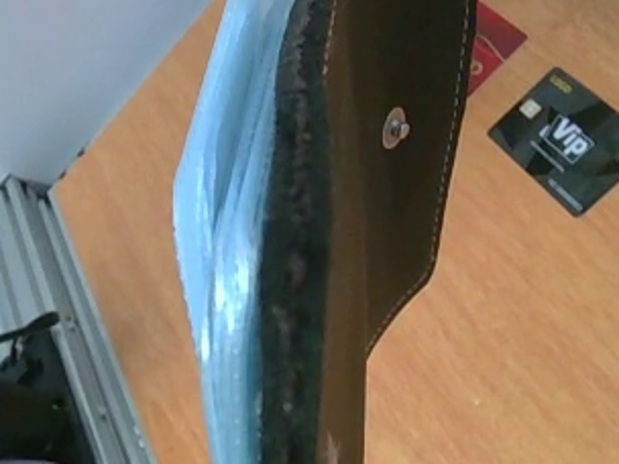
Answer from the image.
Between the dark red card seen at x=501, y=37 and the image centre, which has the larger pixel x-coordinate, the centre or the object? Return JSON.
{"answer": "the object"}
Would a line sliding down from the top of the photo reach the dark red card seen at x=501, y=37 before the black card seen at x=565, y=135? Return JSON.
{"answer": "yes"}
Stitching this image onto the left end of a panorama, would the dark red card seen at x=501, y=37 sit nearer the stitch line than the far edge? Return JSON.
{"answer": "yes"}
